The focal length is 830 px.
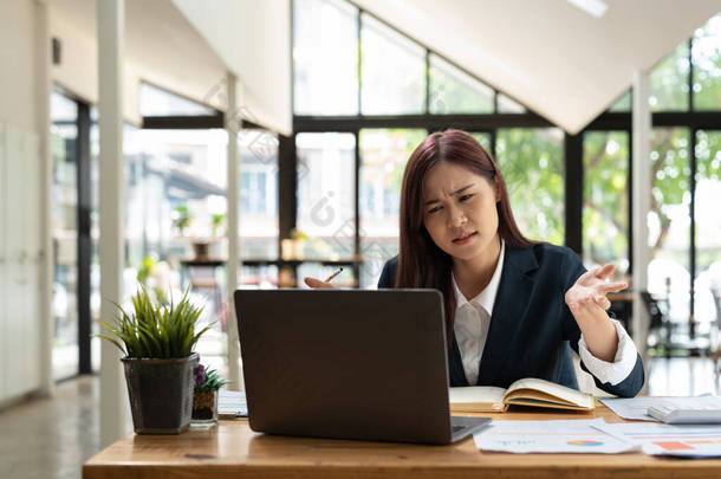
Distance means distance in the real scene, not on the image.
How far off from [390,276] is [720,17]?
8.97 m

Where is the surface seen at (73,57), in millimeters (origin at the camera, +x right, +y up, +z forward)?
(-2575, 1635, 7449)

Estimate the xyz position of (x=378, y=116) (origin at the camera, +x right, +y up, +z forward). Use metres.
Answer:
(0.23, 1.54, 10.39)

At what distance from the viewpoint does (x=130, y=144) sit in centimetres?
868

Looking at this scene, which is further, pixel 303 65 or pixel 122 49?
pixel 303 65

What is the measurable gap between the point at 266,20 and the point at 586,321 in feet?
26.2

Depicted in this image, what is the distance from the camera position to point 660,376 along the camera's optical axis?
25.1 ft

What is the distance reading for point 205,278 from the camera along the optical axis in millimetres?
9703

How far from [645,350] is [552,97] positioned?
3.36m

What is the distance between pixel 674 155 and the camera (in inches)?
381

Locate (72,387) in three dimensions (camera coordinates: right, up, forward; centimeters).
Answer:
(-252, -129, 726)

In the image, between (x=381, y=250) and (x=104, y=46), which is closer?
(x=104, y=46)

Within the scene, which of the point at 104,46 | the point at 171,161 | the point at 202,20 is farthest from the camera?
the point at 171,161

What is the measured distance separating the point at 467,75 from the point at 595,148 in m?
1.82

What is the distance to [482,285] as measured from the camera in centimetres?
199

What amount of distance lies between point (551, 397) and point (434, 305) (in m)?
0.46

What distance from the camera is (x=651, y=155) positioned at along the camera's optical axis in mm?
9734

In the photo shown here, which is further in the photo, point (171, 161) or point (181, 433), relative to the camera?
point (171, 161)

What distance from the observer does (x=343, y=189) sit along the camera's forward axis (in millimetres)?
10430

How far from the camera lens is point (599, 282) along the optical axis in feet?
4.99

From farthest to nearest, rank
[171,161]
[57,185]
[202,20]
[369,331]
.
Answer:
[171,161]
[57,185]
[202,20]
[369,331]

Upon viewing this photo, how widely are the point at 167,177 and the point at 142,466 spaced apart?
828 cm

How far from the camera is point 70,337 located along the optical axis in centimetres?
773
